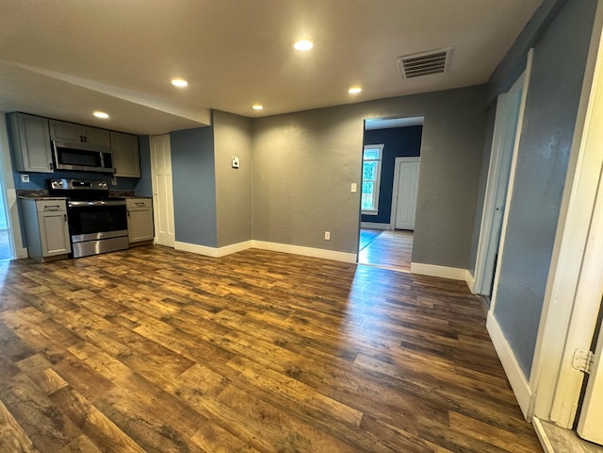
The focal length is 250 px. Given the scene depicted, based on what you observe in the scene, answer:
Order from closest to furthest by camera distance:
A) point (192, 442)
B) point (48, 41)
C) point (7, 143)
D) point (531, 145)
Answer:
point (192, 442), point (531, 145), point (48, 41), point (7, 143)

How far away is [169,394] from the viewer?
1.41m

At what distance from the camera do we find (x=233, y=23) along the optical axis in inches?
69.8

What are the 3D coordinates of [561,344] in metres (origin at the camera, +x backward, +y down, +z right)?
(-1.20, 0.57, 1.25)

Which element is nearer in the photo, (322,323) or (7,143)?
(322,323)

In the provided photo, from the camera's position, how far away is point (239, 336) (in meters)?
1.98

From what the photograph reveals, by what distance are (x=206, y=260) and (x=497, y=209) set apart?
12.7ft

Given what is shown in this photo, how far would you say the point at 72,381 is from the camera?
4.86 ft

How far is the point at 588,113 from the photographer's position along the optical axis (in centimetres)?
109

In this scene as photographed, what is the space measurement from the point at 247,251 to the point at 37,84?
10.7 feet

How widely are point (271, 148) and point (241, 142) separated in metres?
0.54

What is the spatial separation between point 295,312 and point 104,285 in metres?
2.30

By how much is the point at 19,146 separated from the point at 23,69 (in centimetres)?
201

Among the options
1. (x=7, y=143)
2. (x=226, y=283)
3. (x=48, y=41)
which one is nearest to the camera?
(x=48, y=41)

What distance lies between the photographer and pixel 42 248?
11.7 feet

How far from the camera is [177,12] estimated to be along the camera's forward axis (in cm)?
166

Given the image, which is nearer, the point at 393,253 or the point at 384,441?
the point at 384,441

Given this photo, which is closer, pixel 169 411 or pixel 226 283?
pixel 169 411

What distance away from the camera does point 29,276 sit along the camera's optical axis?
3.12 m

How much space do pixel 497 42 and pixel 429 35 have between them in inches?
24.0

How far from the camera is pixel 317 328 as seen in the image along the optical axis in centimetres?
210

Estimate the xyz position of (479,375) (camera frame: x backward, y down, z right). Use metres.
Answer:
(-1.60, 0.95, 1.14)

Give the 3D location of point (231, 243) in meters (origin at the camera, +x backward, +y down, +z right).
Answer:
(-4.39, 0.31, -1.23)
